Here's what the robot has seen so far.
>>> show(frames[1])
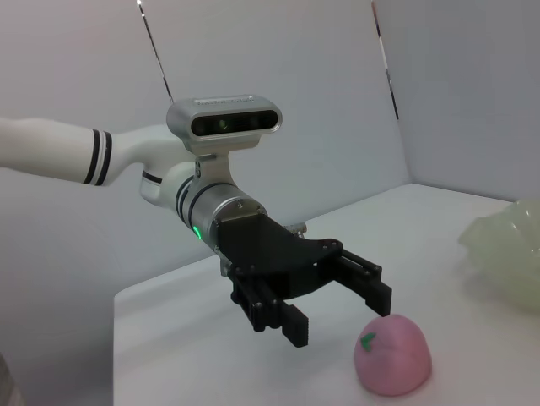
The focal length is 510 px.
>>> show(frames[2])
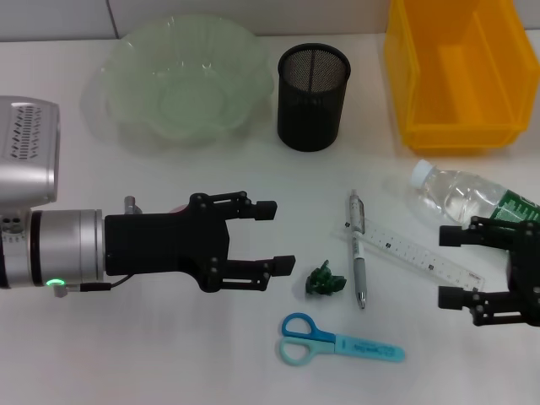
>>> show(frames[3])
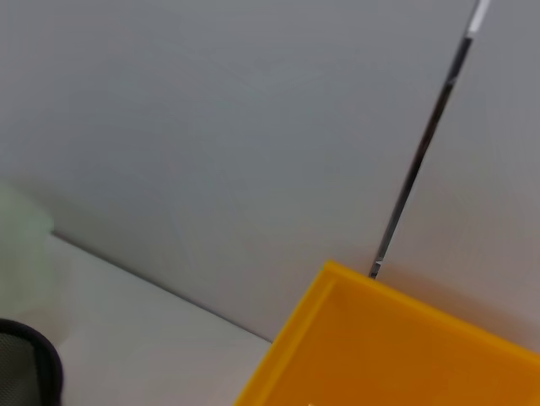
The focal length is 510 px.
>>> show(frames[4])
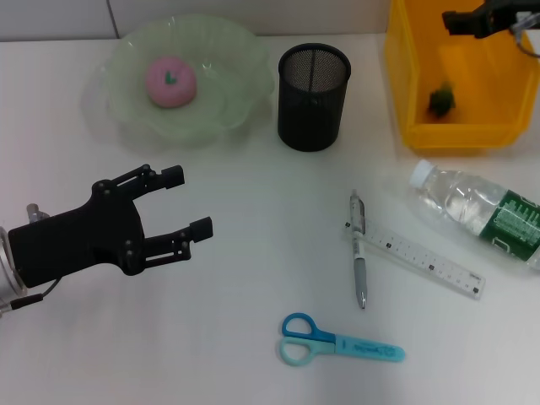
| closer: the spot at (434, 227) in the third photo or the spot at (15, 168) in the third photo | The spot at (434, 227) in the third photo. |
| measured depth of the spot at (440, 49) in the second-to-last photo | 29 centimetres. |
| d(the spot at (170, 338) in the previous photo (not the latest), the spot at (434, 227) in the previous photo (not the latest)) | 22 centimetres. |
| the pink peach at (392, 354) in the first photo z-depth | 42 centimetres. |
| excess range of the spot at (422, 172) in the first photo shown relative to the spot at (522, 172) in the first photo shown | 25 centimetres. |
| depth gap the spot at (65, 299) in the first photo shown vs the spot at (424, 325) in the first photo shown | 37 centimetres. |
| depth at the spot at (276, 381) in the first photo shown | 48 centimetres. |
